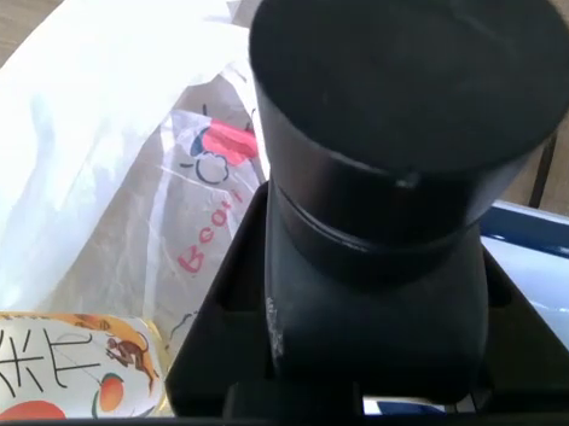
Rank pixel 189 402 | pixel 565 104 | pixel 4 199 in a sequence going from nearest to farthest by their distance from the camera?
pixel 565 104 → pixel 189 402 → pixel 4 199

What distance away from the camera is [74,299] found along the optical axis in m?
0.271

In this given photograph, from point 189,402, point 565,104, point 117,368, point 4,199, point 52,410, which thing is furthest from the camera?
point 4,199

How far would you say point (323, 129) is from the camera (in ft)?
0.141

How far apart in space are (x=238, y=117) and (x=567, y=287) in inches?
8.15

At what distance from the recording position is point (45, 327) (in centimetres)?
17.9

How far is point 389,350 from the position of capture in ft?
0.219

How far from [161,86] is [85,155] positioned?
0.216 ft

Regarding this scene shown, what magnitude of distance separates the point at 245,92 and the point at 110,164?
102 millimetres

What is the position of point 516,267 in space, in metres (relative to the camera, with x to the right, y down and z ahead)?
(0.083, 0.020, 0.135)

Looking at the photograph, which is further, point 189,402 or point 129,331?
point 129,331

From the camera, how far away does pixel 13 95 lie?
0.755 feet

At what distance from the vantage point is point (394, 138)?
42 millimetres

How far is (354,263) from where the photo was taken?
0.061 meters

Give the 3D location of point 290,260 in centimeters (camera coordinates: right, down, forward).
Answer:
(0.1, 0.8, 7.1)

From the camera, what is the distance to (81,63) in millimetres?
235

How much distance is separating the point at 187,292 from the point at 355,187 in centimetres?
22.4

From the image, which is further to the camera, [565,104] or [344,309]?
[344,309]

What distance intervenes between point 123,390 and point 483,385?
0.184 m

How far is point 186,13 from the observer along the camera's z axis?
241mm

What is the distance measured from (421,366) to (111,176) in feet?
0.818

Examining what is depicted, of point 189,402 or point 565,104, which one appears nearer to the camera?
point 565,104

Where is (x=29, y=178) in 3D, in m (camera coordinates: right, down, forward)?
(-0.155, -0.022, 0.248)
